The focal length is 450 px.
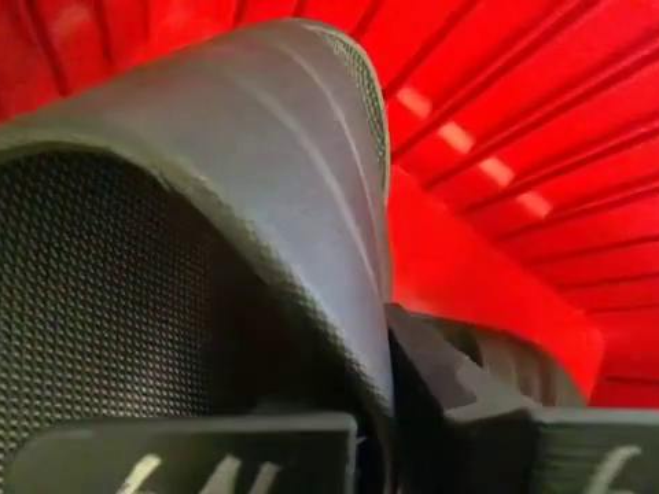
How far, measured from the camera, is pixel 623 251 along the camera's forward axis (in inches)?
10.41

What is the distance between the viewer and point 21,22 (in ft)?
0.57

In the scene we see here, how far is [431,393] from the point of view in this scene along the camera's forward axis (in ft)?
0.21

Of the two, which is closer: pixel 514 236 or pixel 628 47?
pixel 628 47

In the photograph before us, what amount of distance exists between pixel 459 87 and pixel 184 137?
20.3cm

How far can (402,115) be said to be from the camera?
265 mm

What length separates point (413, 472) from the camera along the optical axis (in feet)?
0.24

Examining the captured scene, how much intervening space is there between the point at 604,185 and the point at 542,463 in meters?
0.24

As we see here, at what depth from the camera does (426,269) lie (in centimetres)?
29.2

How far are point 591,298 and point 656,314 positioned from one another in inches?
1.53

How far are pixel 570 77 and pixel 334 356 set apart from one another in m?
0.19

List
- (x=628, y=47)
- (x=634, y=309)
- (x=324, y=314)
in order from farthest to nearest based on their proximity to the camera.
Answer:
1. (x=634, y=309)
2. (x=628, y=47)
3. (x=324, y=314)

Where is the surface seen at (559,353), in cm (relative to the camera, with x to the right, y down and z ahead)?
(16.4, 7.6, 31.8)

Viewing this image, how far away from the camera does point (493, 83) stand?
0.721 feet

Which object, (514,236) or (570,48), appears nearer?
(570,48)

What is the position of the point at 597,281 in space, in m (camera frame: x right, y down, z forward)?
(0.179, 0.023, 0.296)

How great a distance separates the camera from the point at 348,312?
0.07 meters
